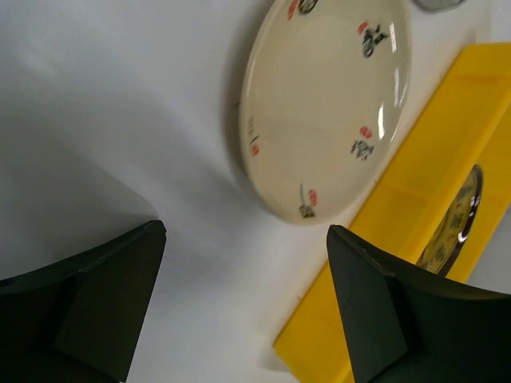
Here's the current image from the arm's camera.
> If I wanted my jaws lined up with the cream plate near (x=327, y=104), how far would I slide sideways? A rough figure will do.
About 51 mm right, I think.
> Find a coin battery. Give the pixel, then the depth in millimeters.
I don't see any coin battery in this image.
